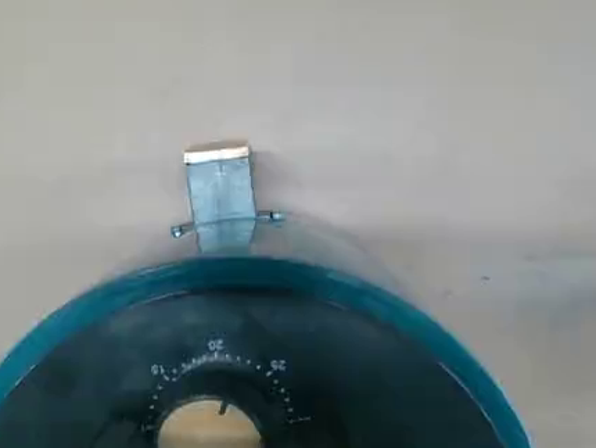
Question: From where this photo was taken, how far away is the point at column 81, row 200?
A: 27 inches
B: 17 inches
Answer: B

Question: Can you tell me which is farther away, the point at column 173, row 407 or the point at column 428, row 46?
A: the point at column 428, row 46
B: the point at column 173, row 407
Answer: A

Question: From where this photo was taken, how far away is the point at column 36, row 162?
A: 17 inches
B: 66 inches
C: 26 inches
D: 42 inches
Answer: A

Question: the point at column 444, row 243 further from lens than the point at column 312, row 260
A: Yes
B: No
Answer: A

Question: Estimate depth: the point at column 566, row 323.
A: 9 inches
B: 17 inches
Answer: B

Question: how far apart the point at column 312, row 260 and the point at column 428, row 46
A: 12 inches
B: 3 inches
C: 2 inches
D: 6 inches
Answer: A

